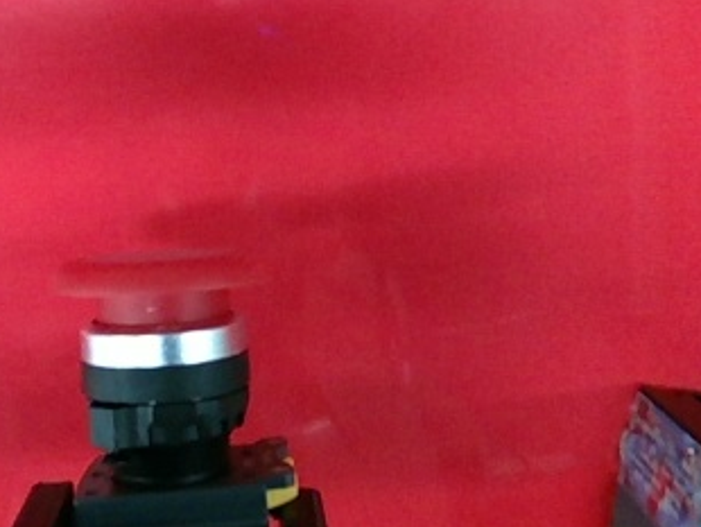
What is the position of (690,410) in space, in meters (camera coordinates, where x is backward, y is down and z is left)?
(-0.208, 0.032, -0.074)

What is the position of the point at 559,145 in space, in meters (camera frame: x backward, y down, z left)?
(-0.198, -0.026, -0.045)

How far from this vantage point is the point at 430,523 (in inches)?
9.01

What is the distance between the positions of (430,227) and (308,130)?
1.40 inches

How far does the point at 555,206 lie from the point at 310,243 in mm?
55

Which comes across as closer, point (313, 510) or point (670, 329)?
point (313, 510)

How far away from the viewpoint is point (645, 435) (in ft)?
0.70

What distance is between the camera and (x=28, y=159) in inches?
7.41

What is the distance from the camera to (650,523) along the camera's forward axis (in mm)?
208

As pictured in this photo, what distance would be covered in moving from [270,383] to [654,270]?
92 mm

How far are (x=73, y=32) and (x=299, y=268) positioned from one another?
0.07 m

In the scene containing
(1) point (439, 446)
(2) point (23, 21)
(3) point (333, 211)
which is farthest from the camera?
(1) point (439, 446)

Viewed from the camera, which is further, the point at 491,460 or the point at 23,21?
the point at 491,460

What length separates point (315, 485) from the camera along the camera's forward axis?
22.2 centimetres

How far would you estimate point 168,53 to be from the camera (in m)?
0.18

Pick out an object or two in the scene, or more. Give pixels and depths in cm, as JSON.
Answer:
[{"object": "red button", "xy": [163, 399], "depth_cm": 14.2}]

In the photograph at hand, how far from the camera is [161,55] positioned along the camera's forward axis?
183 mm

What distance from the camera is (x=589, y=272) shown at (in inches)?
8.23
